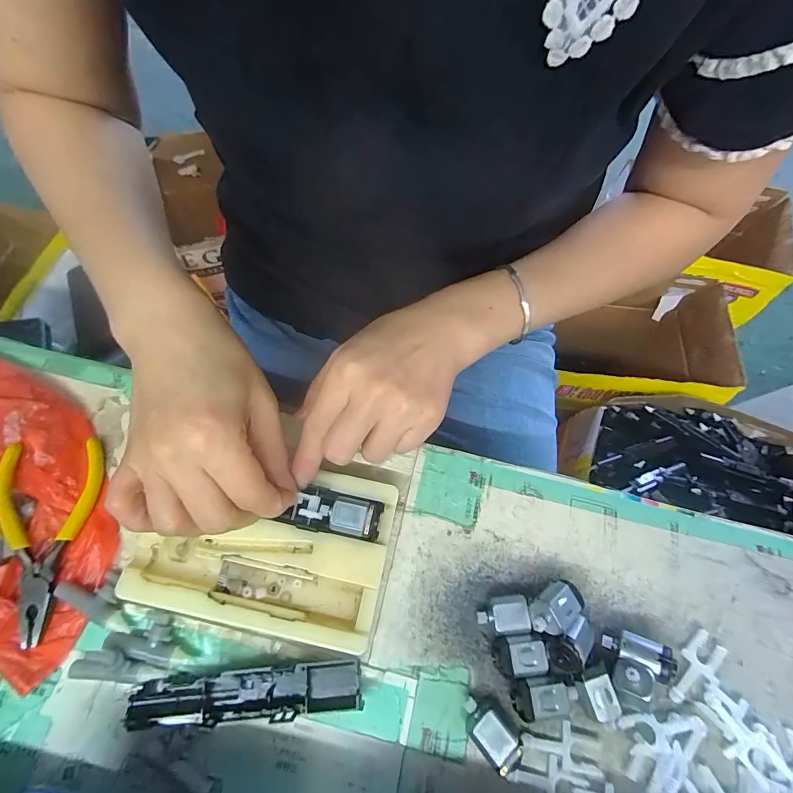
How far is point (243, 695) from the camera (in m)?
0.204
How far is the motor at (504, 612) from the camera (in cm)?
22.7
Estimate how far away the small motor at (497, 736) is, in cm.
20.6
